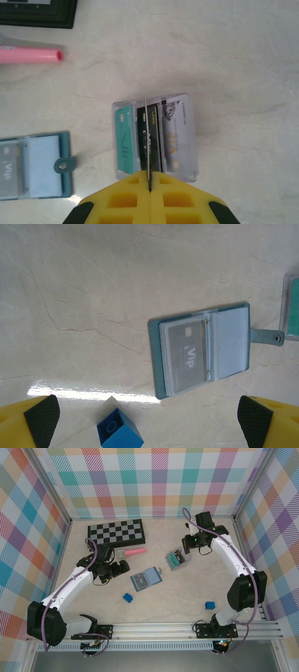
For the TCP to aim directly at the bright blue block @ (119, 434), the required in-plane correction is 29 mm to the left and 102 mm down.
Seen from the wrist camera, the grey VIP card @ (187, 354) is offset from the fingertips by 50 mm to the right.
